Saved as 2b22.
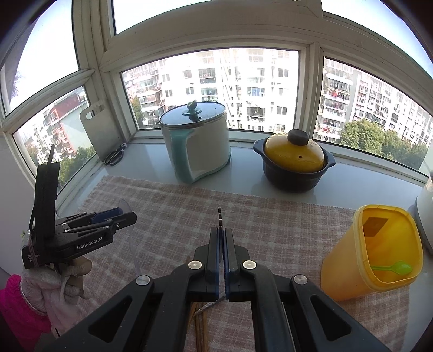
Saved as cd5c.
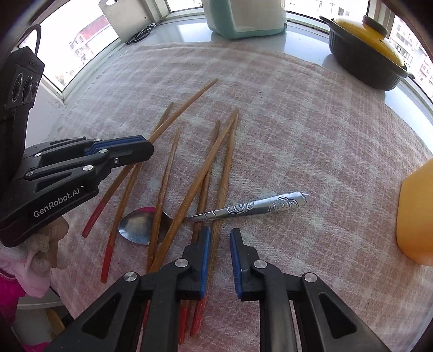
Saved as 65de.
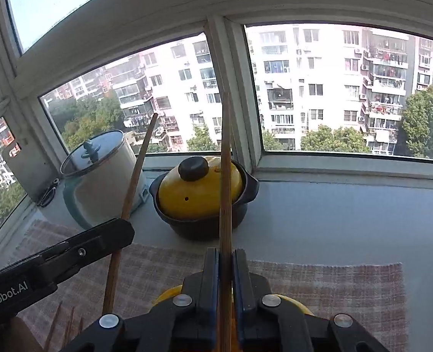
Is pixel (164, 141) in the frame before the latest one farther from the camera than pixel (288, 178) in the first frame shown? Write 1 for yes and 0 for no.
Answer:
0
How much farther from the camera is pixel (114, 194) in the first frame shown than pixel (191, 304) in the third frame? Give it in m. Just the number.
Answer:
0.339
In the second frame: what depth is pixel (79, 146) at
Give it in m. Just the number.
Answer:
0.105
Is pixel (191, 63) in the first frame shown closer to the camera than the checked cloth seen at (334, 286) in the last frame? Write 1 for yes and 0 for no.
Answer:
0
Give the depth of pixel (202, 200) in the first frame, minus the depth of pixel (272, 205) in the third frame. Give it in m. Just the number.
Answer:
-0.065
